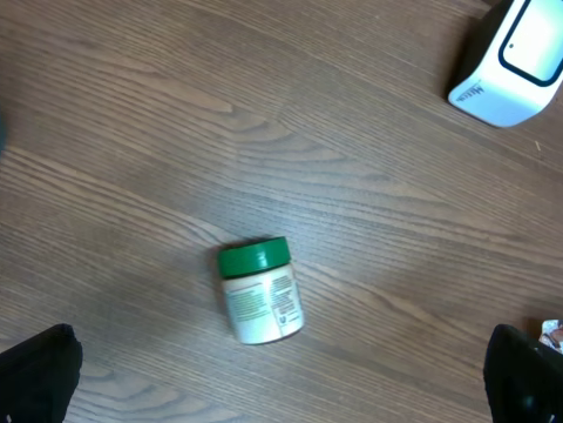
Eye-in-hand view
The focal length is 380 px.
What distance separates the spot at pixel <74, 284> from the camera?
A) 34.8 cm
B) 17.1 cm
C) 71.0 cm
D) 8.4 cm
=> A)
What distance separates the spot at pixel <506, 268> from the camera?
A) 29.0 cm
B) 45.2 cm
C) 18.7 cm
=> B)
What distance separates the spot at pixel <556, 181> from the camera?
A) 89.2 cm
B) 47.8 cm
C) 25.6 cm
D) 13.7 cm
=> B)
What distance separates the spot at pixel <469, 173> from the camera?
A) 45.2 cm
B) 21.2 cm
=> A)
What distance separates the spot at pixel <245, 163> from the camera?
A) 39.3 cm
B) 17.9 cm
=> A)
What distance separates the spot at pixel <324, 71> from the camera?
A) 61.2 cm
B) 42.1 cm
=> B)
